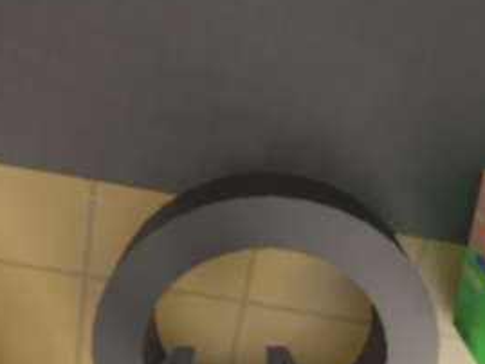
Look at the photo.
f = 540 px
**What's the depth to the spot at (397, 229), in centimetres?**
Estimated at 17.7 centimetres.

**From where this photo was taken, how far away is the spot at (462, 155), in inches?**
Depth: 6.6 inches.

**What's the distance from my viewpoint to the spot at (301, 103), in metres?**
The depth is 0.165 metres.

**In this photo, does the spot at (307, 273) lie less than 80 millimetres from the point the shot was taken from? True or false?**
false

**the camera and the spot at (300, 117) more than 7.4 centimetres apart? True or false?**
true

